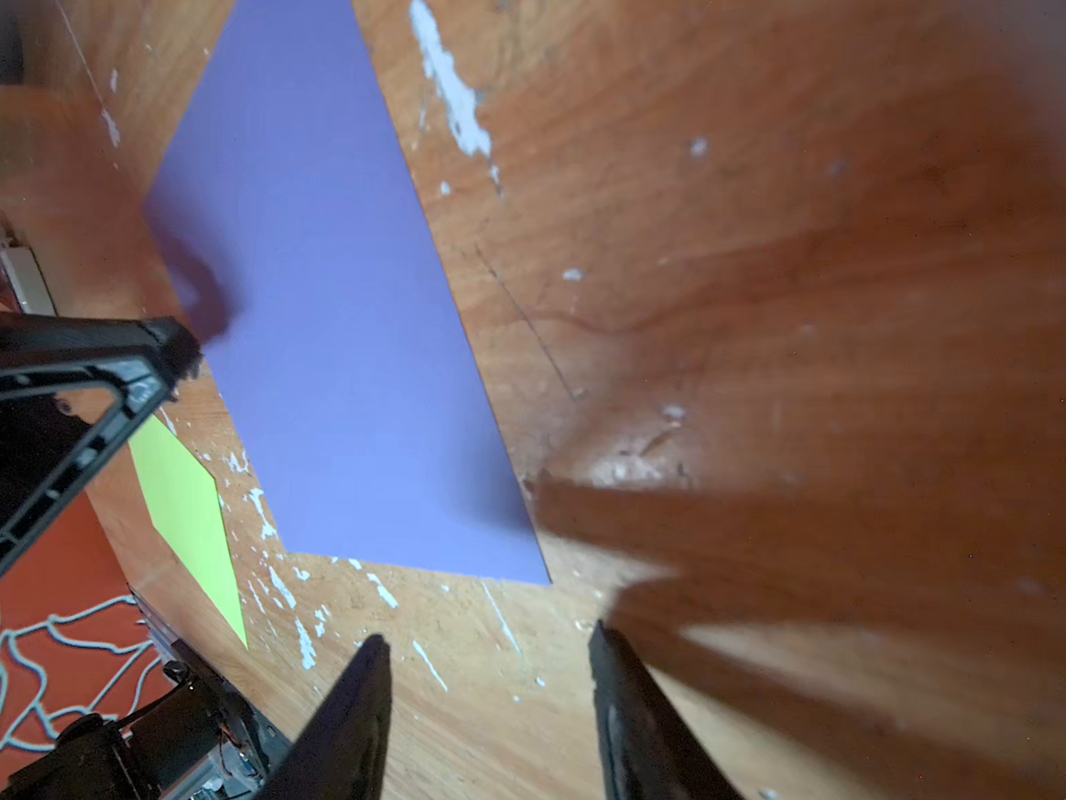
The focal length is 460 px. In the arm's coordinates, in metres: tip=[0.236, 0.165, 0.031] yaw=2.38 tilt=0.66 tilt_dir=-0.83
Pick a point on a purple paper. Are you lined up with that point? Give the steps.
Purple paper: at (286, 215)
Going straight down, the gripper lands at: (547, 594)
Gap right in the picture ≈ -0.086 m
Gap up in the picture ≈ 0.076 m
Picture right, in the arm's axes = (cos(yaw), sin(yaw)) = (cos(2.38), sin(2.38)) = (-0.724, 0.690)
Picture up, in the arm's axes = (-sin(yaw), cos(yaw)) = (-0.690, -0.724)
Move = gap right × picture right + gap up × picture up = -0.086 × (-0.724, 0.690) + 0.076 × (-0.690, -0.724) = (0.010, -0.114) m
Target = tip + move = (0.236, 0.165) + (0.010, -0.114) = (0.246, 0.051) m
Distance to move = √(0.010² + (-0.114)²) = 0.114 m
Lined up (within 0.02 m)? 0.114 ≥ 0.02, so no
